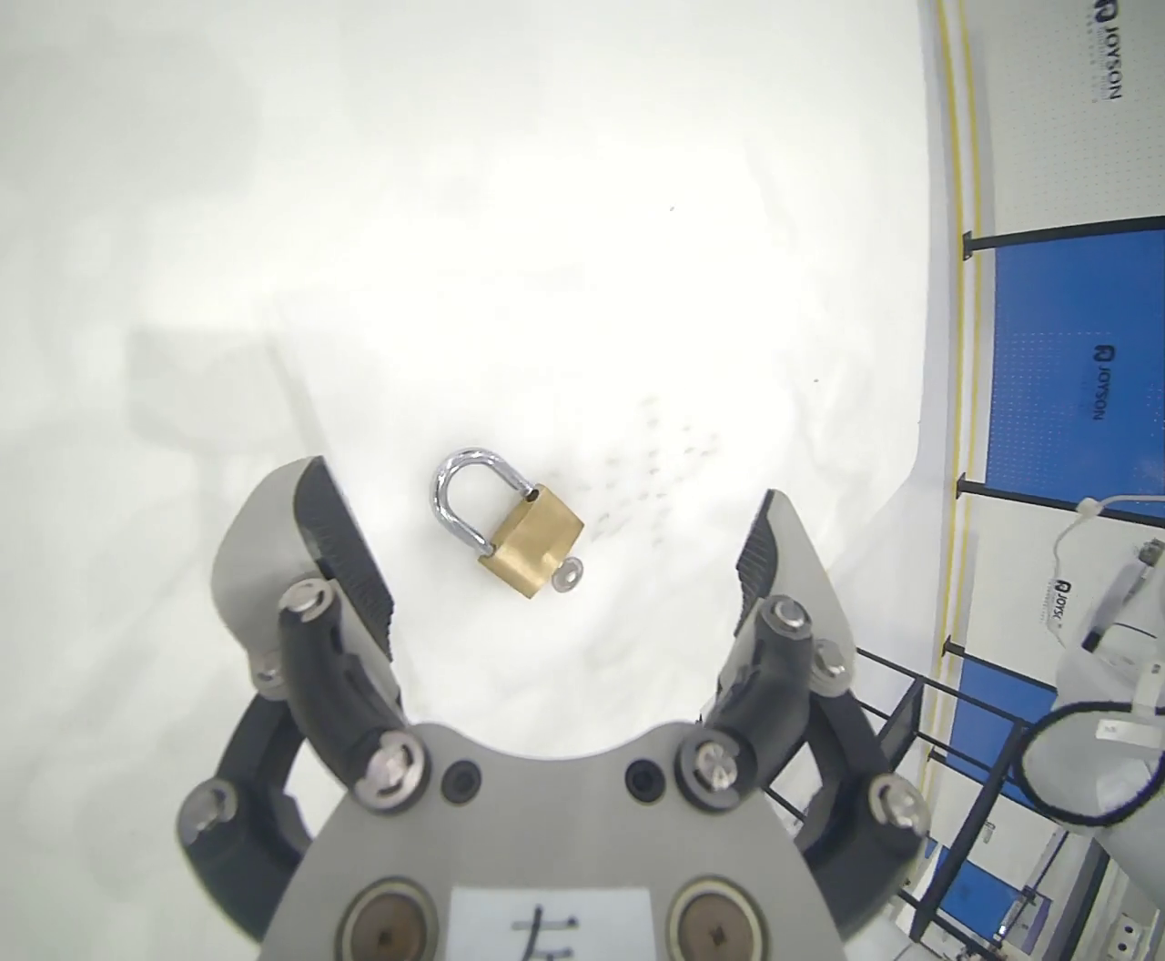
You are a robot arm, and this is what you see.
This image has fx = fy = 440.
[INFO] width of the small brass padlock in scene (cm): 4.5
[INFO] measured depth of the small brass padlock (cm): 20.3
